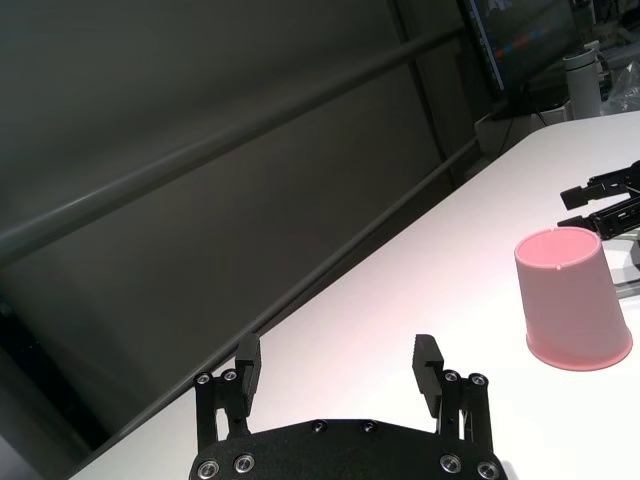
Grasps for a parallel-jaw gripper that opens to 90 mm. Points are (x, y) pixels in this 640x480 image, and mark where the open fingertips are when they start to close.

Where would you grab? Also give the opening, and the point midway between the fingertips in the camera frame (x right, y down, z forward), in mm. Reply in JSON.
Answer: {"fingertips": [[505, 291], [630, 277]], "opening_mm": 76, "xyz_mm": [173, 32, 273]}

